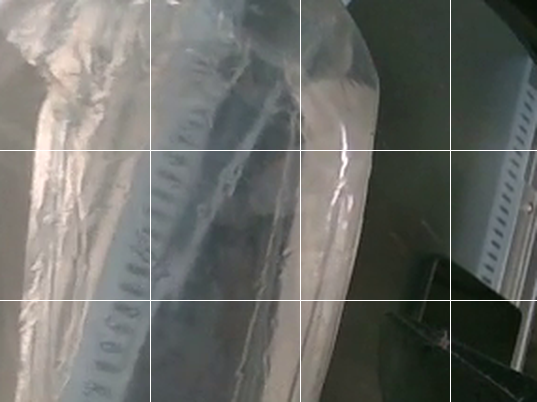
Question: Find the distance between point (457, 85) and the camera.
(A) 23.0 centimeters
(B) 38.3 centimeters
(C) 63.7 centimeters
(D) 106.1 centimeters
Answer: (C)

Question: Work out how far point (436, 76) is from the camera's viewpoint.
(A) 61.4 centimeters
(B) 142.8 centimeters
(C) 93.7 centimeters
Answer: (A)

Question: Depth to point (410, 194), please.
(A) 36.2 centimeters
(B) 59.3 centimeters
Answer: (B)

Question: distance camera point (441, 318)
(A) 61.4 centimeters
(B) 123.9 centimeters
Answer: (A)

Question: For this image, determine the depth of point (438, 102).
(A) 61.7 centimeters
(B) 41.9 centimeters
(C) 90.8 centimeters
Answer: (A)

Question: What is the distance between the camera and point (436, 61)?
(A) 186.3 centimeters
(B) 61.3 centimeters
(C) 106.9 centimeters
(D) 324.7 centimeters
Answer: (B)

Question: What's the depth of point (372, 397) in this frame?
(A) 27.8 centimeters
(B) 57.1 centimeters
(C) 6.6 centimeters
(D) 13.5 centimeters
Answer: (B)

